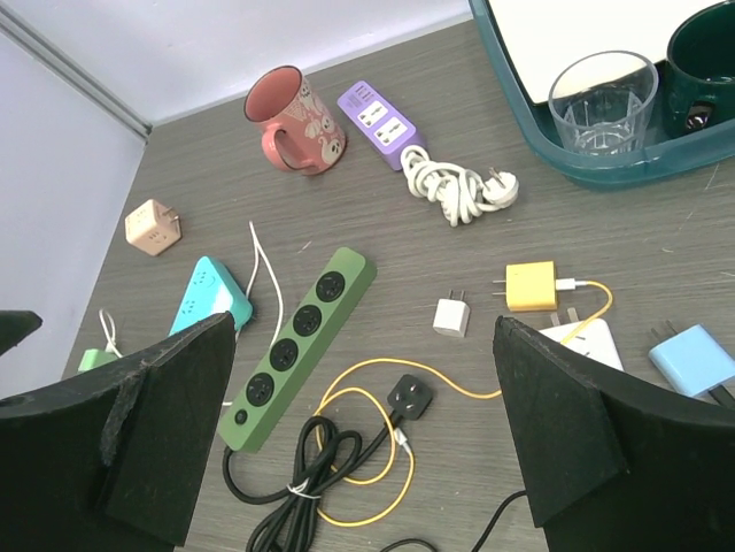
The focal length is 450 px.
I want to know how far the point at 544,37 is from the camera. No need to be exact.
About 459 millimetres.

What is the depth value of the point at 642,165? No need to be exact.
Roughly 347 millimetres.

camera distance: the point at 381,75 less than the point at 711,120?
no

Please determine whether the point at 512,346 is closer to the camera than the point at 67,500.
no

